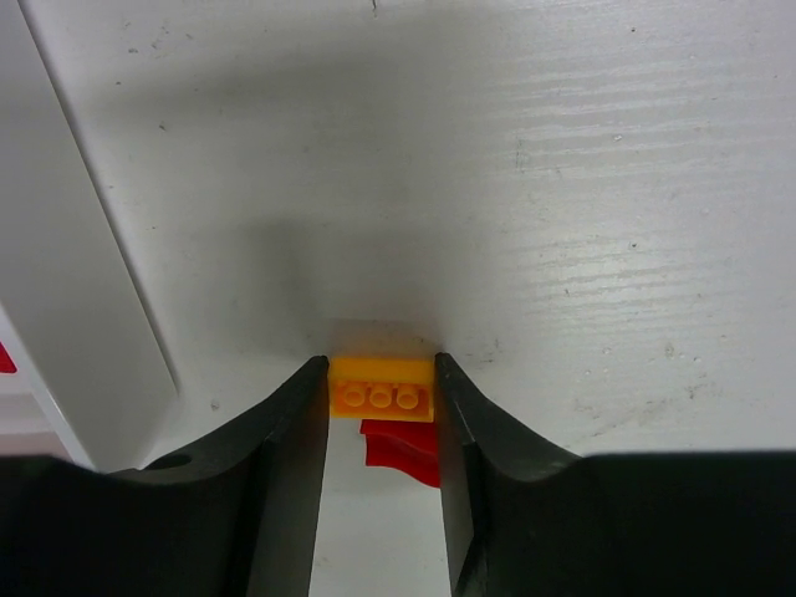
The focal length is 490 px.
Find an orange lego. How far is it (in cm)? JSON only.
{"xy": [368, 388], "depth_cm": 14.7}
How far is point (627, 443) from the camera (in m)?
0.16
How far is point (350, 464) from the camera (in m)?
0.17
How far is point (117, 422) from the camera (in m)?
0.13
